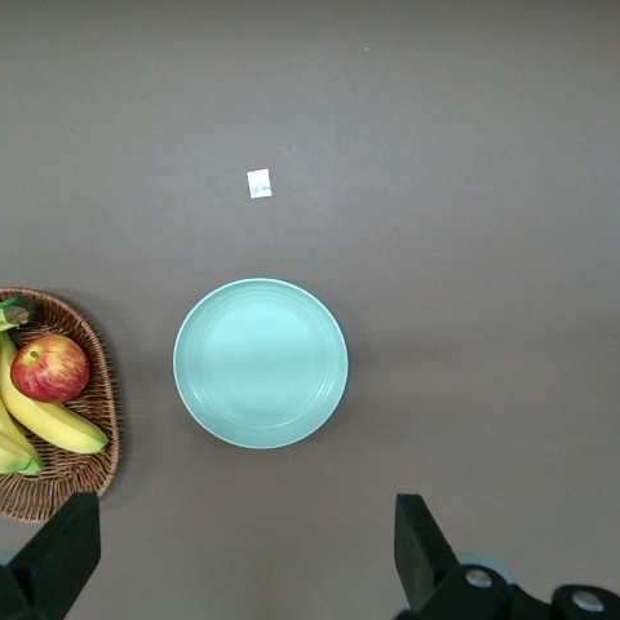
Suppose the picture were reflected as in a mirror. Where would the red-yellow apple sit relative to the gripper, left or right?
Right

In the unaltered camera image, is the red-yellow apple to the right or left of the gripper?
Left

